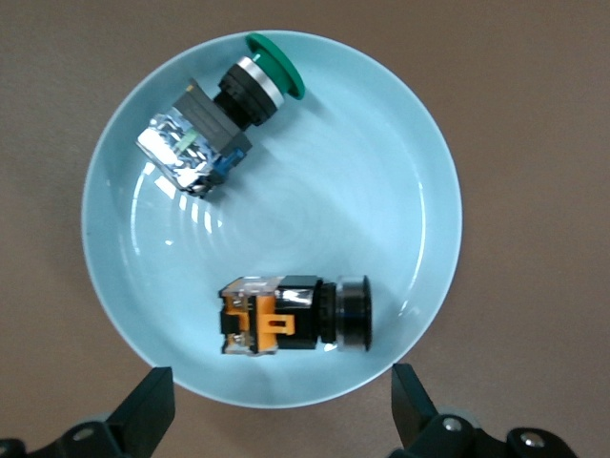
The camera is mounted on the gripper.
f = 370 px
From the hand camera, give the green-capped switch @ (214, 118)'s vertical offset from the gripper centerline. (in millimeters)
Up by 114 mm

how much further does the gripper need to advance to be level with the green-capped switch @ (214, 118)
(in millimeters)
17 mm

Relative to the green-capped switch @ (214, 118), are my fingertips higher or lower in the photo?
Lower

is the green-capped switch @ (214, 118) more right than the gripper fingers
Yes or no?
No

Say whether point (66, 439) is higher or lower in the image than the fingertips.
Lower

